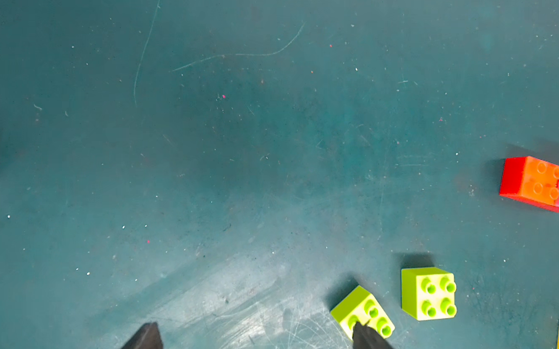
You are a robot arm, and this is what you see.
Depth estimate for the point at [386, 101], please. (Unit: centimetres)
23.7 cm.
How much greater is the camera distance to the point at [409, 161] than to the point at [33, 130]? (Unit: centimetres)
5.5 cm.
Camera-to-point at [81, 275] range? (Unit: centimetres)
18.4 cm.
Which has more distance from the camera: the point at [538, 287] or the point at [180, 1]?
The point at [538, 287].
